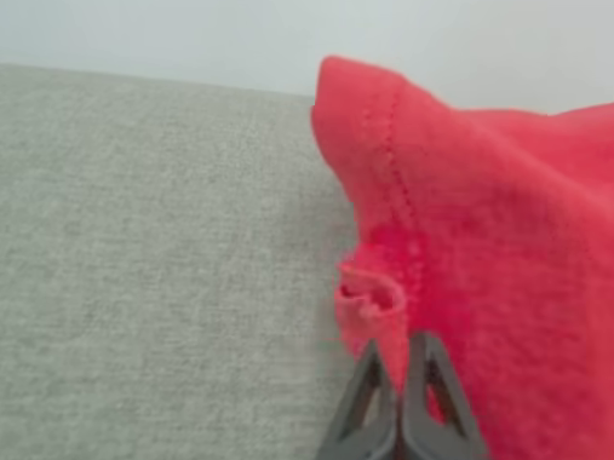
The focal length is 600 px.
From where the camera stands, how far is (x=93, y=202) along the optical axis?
0.153 meters

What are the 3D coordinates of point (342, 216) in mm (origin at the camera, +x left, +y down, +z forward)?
(-9, -3, 156)

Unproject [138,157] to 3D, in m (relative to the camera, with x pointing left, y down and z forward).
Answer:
(0.047, -0.019, 0.175)

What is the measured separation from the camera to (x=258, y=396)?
107mm

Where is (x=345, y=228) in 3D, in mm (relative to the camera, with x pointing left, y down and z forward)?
(-9, 0, 151)

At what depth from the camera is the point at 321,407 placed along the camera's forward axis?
10.6cm

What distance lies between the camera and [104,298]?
0.410 ft

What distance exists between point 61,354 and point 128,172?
6.6cm

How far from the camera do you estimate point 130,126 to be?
0.639 ft

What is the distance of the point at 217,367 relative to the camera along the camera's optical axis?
112 millimetres

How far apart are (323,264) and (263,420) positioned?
0.147 ft

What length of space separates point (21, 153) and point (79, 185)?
24 mm

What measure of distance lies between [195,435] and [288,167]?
0.305 ft

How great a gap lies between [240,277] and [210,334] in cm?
1.8

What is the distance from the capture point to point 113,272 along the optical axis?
0.131 meters

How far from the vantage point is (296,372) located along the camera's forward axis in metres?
0.112

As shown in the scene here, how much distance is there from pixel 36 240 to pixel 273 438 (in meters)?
0.074

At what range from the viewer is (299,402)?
0.348 ft
